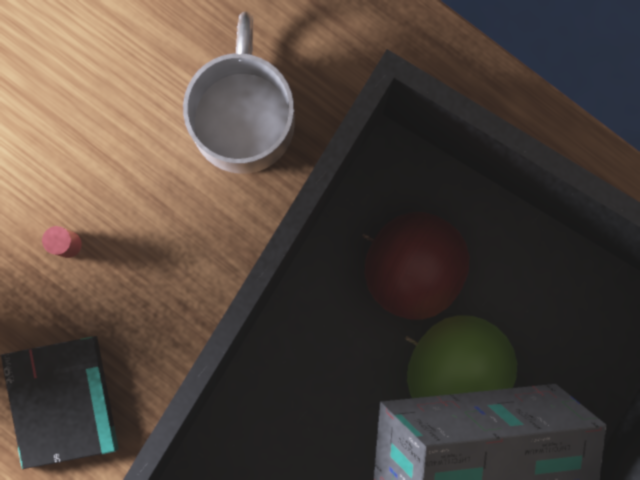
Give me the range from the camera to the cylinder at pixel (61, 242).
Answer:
approx. 143 cm
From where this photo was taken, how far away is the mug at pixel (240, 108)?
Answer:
approx. 150 cm
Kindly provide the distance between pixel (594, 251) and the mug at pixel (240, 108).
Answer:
approx. 29 cm
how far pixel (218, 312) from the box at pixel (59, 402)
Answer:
approx. 14 cm
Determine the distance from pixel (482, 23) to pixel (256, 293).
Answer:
approx. 102 cm
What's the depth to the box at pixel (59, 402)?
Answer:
approx. 146 cm
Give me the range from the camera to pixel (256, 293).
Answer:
approx. 127 cm
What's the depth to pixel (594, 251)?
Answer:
approx. 149 cm
